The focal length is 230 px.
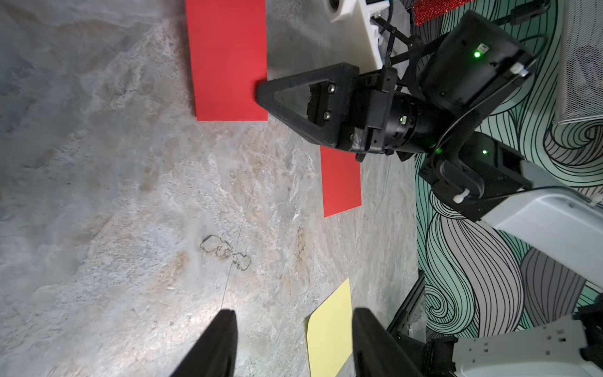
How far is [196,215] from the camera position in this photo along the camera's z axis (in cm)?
18.9

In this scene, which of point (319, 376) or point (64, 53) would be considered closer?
point (64, 53)

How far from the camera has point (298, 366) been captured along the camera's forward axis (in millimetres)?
283

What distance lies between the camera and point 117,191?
15.0 cm

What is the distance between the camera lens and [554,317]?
0.591 m

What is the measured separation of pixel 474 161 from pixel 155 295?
29.3 cm

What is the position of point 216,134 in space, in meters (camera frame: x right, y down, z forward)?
(-0.077, -0.046, 0.204)

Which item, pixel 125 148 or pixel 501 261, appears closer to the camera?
pixel 125 148

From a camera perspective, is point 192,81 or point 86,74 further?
point 192,81

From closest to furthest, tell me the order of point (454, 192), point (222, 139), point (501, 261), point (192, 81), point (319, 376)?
point (192, 81) → point (222, 139) → point (454, 192) → point (319, 376) → point (501, 261)

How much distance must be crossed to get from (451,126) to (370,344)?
208 mm

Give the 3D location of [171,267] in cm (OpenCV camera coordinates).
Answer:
(-10.1, 5.8, 17.4)

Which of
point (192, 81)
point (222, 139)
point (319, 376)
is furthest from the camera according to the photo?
point (319, 376)

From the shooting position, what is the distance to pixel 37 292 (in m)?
0.122

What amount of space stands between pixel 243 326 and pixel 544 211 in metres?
0.303

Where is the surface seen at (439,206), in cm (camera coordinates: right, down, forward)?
(42.4, 5.2, 71.9)

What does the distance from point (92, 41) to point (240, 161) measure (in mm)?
126

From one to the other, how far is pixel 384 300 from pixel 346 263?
200mm

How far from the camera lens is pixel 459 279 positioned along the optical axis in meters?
0.714

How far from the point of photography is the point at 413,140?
0.233m

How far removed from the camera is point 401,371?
2.47 inches

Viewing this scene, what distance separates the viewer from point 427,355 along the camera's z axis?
0.458 metres

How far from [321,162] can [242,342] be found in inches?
8.67
